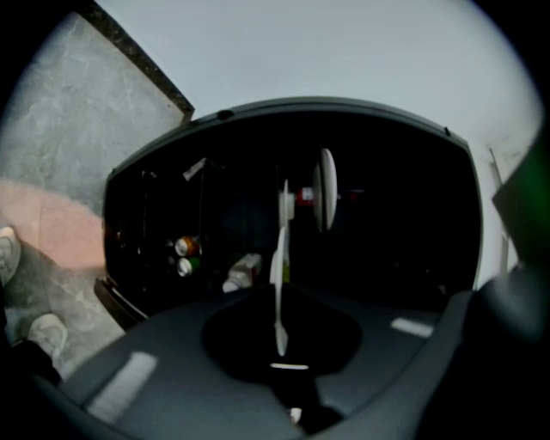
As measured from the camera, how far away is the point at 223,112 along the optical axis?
0.15 m

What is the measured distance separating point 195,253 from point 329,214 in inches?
15.38

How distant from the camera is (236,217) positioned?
0.45m

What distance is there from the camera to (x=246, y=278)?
28.7 centimetres

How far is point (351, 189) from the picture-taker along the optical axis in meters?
0.38

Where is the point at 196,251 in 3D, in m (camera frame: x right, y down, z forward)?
(-0.245, 0.098, 0.358)

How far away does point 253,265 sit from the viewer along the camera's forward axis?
0.33 m

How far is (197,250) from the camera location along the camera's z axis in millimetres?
360

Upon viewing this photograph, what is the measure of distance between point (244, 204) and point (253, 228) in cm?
9.1

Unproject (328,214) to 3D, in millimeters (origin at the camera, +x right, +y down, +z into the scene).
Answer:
(71, -7, 165)

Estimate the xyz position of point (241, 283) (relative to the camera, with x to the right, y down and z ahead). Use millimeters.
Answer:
(-77, 142, 267)

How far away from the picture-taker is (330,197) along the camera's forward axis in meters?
0.16

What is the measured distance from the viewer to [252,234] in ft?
1.46

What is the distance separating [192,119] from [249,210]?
654mm

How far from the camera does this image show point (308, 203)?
0.38 meters

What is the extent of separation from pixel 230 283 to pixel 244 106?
31.8 centimetres
